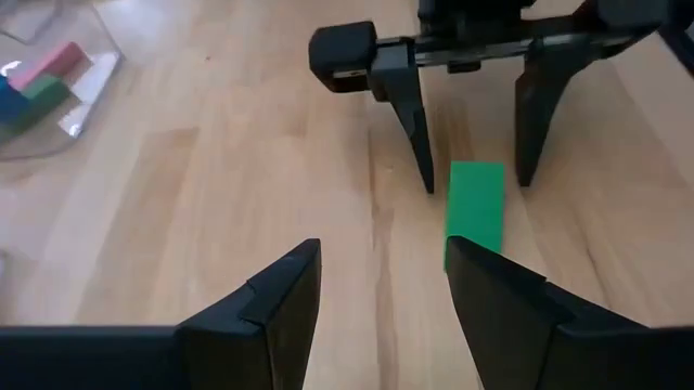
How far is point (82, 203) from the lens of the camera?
268 millimetres

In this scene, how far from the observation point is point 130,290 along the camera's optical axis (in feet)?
0.73

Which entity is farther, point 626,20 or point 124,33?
point 124,33

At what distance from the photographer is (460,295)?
95 mm

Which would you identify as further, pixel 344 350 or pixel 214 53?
pixel 214 53

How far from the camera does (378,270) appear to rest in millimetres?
210

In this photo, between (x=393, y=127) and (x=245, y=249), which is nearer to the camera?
(x=245, y=249)

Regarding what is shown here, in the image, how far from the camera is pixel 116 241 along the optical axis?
0.25m

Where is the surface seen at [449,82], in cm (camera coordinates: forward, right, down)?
(28.5, 8.1, -9.5)

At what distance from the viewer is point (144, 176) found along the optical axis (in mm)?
275

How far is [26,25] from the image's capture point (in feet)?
1.41

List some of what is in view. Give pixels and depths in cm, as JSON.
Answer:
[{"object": "block", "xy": [475, 202], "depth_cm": 20.0}]

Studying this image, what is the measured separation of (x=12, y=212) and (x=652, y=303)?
1.422 ft

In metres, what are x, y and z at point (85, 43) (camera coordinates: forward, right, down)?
(0.390, -0.297, -0.174)

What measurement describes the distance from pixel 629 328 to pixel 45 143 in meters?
0.41

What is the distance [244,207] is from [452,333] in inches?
6.17

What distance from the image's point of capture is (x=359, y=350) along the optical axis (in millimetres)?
188

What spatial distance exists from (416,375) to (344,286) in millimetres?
61
